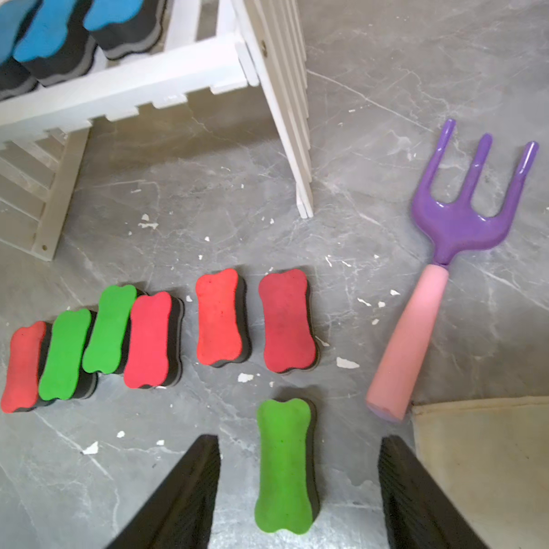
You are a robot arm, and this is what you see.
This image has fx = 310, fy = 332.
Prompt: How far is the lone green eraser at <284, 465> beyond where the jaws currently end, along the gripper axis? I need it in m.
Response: Approximately 0.061m

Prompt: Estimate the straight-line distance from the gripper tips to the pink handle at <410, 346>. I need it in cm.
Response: Approximately 13.1cm

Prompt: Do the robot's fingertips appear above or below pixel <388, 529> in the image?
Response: Above

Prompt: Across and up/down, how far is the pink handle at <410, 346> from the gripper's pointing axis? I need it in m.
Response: 0.075m right, 0.040m down

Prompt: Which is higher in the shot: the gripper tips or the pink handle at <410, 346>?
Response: The pink handle at <410, 346>

